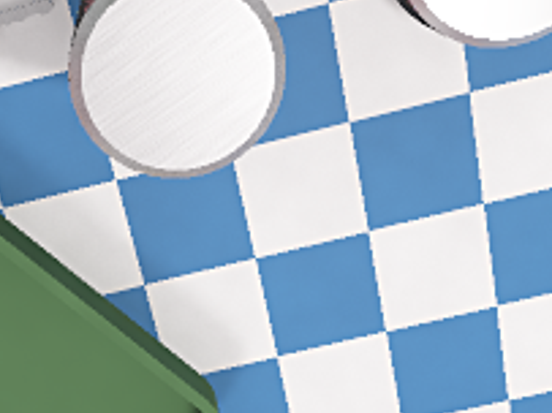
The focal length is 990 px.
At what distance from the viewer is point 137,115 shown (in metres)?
0.298

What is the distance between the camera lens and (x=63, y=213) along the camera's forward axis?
1.412ft

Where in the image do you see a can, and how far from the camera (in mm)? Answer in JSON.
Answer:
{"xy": [172, 58], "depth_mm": 294}

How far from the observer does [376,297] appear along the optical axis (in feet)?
1.536

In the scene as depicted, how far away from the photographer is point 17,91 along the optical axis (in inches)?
16.12

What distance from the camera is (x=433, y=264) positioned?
467 millimetres

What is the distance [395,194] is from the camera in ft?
1.484
